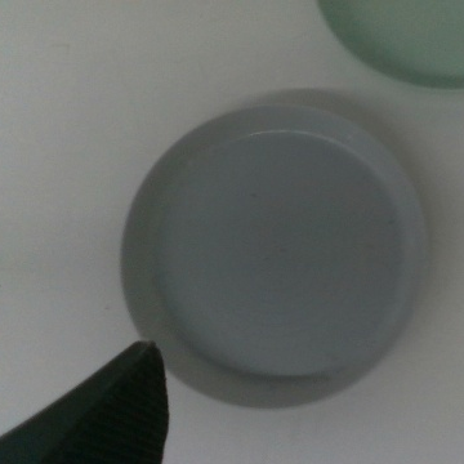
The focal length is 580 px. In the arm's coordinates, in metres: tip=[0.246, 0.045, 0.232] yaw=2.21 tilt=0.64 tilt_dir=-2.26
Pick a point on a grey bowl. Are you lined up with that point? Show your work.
Grey bowl: at (273, 251)
Spot straight below the gripper: (393, 390)
Offset right in the picture ≈ -0.071 m
Offset up in the picture ≈ 0.081 m
Picture right, in the arm's axes = (cos(yaw), sin(yaw)) = (cos(2.21), sin(2.21)) = (-0.597, 0.803)
Picture up, in the arm's axes = (-sin(yaw), cos(yaw)) = (-0.803, -0.597)
Move = offset right × picture right + offset up × picture up = -0.071 × (-0.597, 0.803) + 0.081 × (-0.803, -0.597) = (-0.023, -0.105) m
Goal = tip + move = (0.246, 0.045) + (-0.023, -0.105) = (0.223, -0.060) m
Length of the move = √((-0.023)² + (-0.105)²) = 0.107 m
Lined up (within 0.02 m)? 0.107 ≥ 0.02, so no
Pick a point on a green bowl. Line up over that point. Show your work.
Green bowl: at (460, 39)
Spot straight below the gripper: (393, 390)
Offset right in the picture ≈ 0.049 m
Offset up in the picture ≈ 0.218 m
Picture right, in the arm's axes = (cos(yaw), sin(yaw)) = (cos(2.21), sin(2.21)) = (-0.597, 0.803)
Picture up, in the arm's axes = (-sin(yaw), cos(yaw)) = (-0.803, -0.597)
Move = offset right × picture right + offset up × picture up = 0.049 × (-0.597, 0.803) + 0.218 × (-0.803, -0.597) = (-0.204, -0.091) m
Goal = tip + move = (0.246, 0.045) + (-0.204, -0.091) = (0.042, -0.046) m
Length of the move = √((-0.204)² + (-0.091)²) = 0.223 m
Lined up before the move (within 0.02 m)? 0.223 ≥ 0.02, so no
